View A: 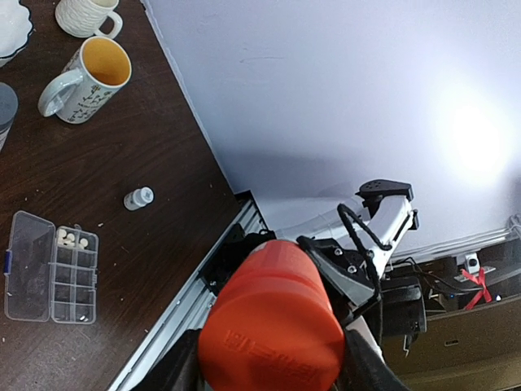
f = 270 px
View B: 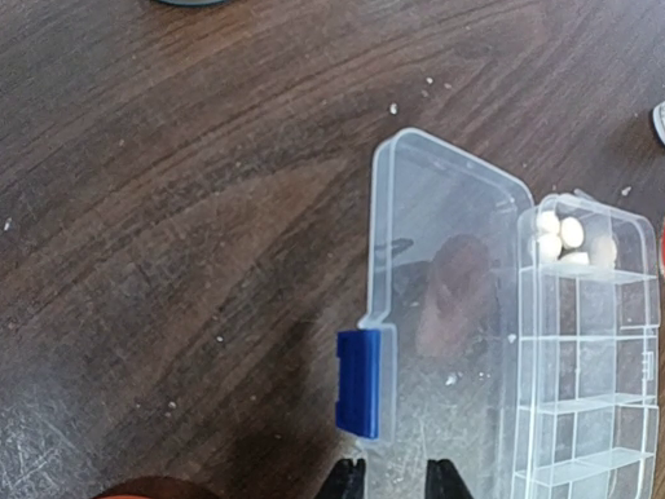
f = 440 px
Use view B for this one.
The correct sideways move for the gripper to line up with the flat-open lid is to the right.
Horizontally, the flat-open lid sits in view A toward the left.
